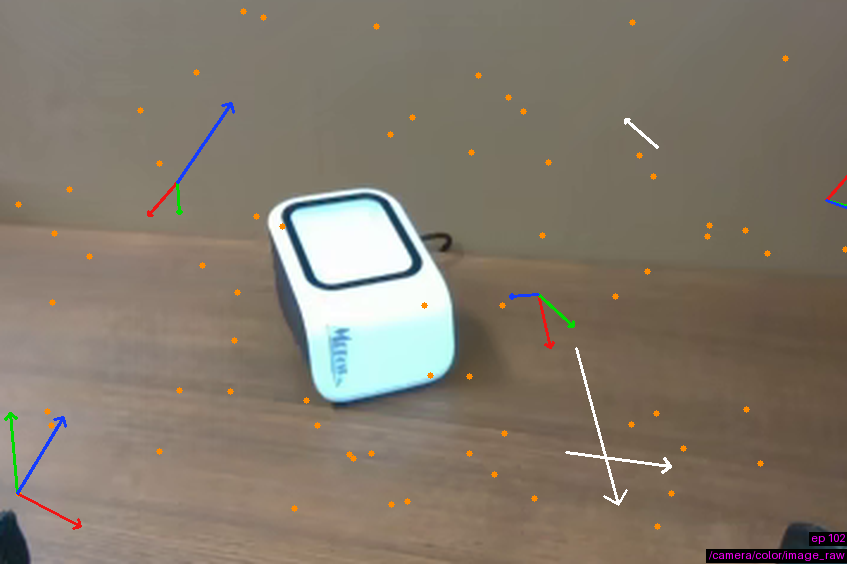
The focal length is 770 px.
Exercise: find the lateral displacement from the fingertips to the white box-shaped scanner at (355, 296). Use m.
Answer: Left 0.027 m.
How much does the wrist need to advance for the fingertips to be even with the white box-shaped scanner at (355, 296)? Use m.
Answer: 0.325 m.
